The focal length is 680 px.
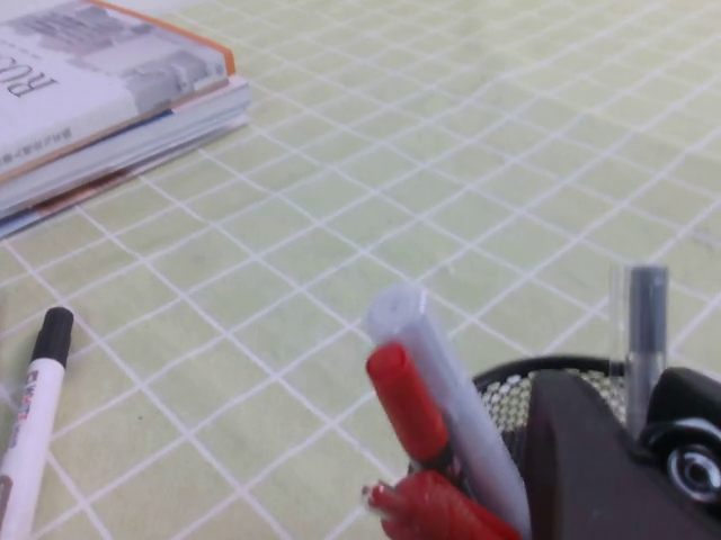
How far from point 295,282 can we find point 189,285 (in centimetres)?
5.7

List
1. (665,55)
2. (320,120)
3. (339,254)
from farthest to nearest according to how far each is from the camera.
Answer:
1. (665,55)
2. (320,120)
3. (339,254)

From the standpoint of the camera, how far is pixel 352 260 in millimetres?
385

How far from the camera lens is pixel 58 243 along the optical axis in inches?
15.93

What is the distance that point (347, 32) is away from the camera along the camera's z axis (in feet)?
2.138

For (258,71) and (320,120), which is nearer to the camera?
(320,120)

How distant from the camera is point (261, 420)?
30.0cm

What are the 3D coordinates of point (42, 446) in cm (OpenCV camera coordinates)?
(-12.6, 6.8, 27.9)

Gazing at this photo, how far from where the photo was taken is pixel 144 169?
46.0cm

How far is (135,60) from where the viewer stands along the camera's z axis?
460 millimetres

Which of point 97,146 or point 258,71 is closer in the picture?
point 97,146

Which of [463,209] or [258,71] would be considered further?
[258,71]

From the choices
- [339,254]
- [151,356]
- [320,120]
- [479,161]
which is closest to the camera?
[151,356]

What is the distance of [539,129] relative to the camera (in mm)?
495

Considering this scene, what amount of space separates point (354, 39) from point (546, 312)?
0.387 meters

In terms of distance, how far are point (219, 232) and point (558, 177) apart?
0.722 ft

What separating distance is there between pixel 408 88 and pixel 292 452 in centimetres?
35.9

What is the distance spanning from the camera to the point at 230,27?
2.200ft

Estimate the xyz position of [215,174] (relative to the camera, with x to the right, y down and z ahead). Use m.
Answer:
(-0.093, -0.071, 0.460)

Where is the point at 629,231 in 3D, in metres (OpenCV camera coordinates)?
(0.160, -0.028, 0.400)

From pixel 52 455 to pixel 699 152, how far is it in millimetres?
430

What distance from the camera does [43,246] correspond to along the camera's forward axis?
0.403 m

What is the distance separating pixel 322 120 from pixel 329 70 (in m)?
0.093
